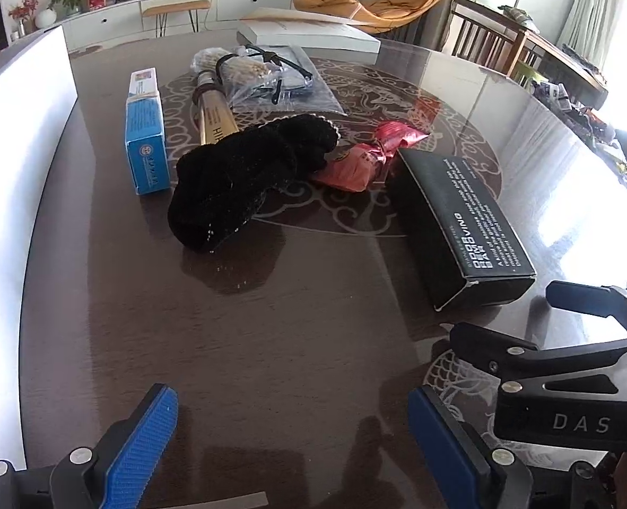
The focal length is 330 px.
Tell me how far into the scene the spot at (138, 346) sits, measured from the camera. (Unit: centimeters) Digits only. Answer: 12.6
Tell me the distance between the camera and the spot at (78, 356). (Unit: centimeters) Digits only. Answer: 11.7
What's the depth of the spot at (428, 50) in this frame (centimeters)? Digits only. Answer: 57.8
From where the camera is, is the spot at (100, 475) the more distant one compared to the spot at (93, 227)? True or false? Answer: False.
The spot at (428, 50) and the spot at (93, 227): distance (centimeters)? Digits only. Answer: 70.8
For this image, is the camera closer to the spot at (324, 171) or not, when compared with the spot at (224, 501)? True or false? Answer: False.
